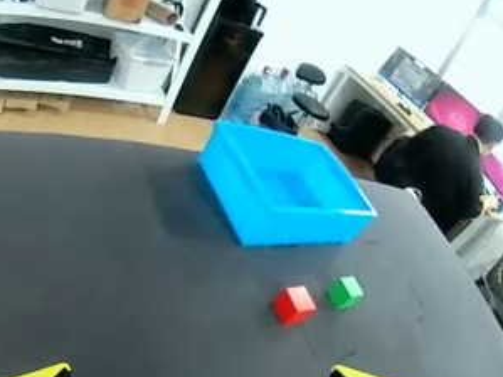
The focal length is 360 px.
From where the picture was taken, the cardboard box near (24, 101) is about 1532 mm away.
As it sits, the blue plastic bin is 73 mm tall.
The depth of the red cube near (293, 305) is 352 mm.
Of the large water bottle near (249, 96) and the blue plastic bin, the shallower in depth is the blue plastic bin.
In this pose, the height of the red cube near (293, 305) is 28 mm.
